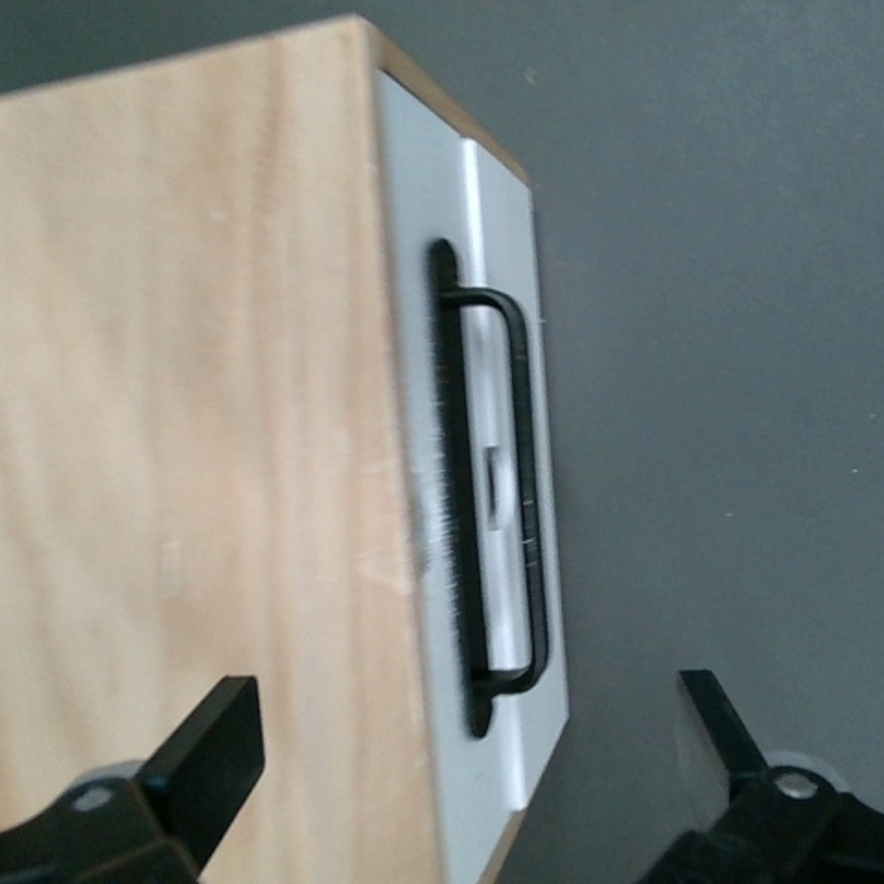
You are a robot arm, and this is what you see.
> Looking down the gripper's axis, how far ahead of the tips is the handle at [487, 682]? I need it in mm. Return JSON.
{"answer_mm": 137}
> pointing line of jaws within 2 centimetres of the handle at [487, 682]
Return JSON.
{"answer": false}
